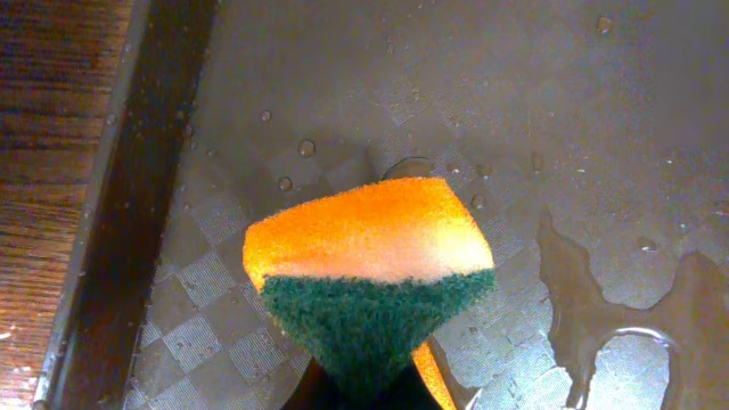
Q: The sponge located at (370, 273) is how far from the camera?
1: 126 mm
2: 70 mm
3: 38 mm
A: 2
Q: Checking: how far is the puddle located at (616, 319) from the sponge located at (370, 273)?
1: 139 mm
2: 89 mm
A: 2
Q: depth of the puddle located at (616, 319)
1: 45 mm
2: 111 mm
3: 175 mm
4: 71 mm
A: 2
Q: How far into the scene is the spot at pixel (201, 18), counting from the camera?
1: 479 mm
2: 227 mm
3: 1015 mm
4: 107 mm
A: 4
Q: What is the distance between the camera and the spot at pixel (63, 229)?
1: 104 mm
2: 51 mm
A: 1
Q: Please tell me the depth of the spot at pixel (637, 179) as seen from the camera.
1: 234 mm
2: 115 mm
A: 2
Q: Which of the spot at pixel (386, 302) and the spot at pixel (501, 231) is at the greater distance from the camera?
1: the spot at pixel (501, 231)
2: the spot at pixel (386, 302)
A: 1
